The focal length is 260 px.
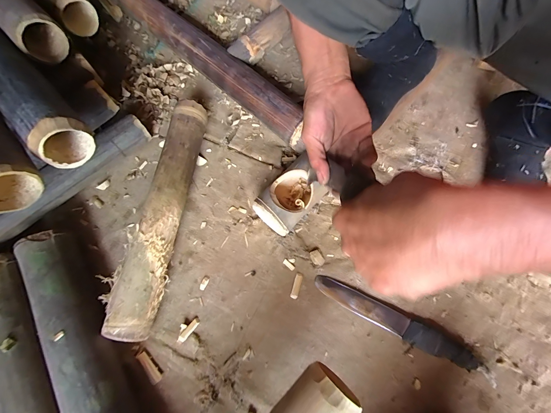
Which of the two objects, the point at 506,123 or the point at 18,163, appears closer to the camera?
the point at 18,163

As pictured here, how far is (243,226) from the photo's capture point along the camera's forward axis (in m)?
0.475

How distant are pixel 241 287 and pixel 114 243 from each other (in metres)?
0.248

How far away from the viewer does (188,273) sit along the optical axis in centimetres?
45.4

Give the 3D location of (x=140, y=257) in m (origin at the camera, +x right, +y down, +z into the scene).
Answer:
(-0.209, 0.080, 0.401)

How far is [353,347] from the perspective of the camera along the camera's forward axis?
16.16 inches

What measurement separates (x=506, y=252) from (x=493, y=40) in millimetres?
314

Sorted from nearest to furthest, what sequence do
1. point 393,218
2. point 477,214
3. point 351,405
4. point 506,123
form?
1. point 477,214
2. point 393,218
3. point 351,405
4. point 506,123

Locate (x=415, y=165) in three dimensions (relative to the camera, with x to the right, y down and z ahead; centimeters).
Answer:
(27.2, -7.9, 50.1)

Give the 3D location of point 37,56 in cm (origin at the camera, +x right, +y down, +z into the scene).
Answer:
(-36.5, -22.9, 39.6)

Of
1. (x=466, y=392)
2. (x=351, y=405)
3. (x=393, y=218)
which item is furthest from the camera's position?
(x=466, y=392)

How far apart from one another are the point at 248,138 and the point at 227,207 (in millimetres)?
151

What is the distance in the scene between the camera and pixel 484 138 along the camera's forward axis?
1.660 feet

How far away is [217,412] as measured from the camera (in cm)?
38.5

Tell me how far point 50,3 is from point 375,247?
0.642 meters

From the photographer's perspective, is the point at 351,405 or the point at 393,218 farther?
the point at 351,405

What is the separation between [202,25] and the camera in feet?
2.065

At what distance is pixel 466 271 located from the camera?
154 mm

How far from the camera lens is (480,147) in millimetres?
507

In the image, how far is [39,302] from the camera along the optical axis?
0.371 m

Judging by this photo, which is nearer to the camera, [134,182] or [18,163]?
[18,163]

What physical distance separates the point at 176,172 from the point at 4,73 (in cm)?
24.2

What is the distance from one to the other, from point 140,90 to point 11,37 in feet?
0.669
